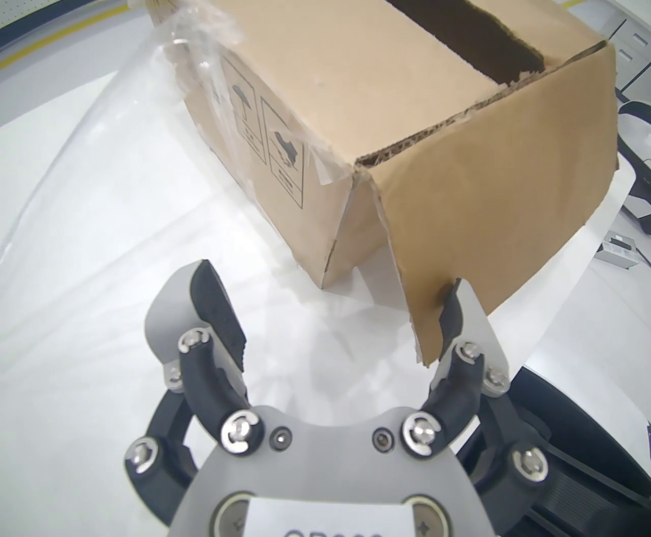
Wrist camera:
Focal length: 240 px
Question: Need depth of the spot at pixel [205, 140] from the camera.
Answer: 26.1 cm.

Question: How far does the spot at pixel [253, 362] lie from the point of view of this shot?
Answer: 20.4 cm.

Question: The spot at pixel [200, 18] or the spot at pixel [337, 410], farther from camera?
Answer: The spot at pixel [337, 410].

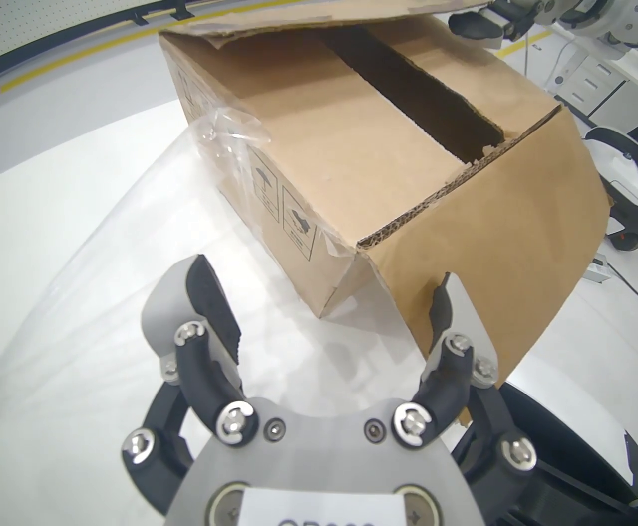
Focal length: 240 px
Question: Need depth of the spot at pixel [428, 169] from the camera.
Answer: 14.6 cm.

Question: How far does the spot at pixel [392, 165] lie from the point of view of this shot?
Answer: 14.3 cm.

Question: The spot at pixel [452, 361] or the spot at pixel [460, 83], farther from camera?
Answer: The spot at pixel [460, 83].

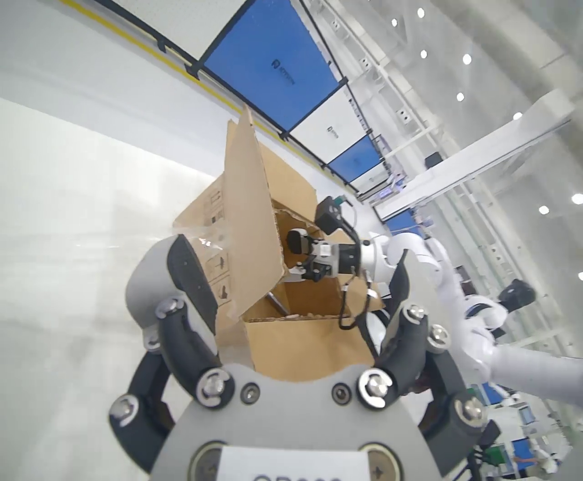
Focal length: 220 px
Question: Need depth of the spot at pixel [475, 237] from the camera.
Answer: 637.4 cm.

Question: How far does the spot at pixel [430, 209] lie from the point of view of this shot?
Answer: 709.5 cm.

